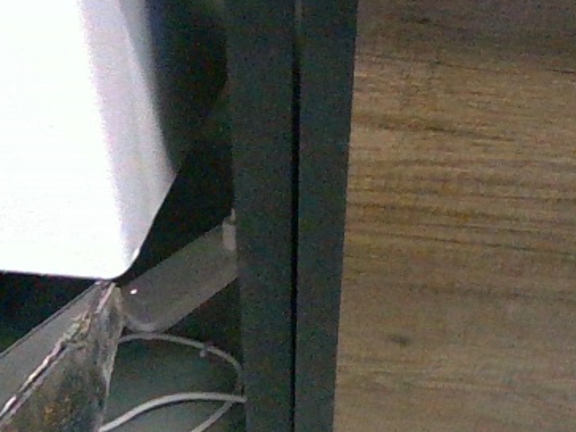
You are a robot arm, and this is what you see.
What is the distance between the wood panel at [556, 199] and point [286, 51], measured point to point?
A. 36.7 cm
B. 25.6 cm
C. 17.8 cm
C

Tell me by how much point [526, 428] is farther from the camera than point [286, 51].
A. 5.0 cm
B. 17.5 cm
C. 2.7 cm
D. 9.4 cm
B

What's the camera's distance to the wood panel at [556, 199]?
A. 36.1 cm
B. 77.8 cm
A

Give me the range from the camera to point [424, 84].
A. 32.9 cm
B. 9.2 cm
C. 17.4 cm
A

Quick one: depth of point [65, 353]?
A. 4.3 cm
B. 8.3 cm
B

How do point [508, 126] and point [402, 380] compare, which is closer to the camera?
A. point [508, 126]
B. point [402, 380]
A

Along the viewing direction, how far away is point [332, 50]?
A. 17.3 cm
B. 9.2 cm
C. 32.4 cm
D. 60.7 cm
C

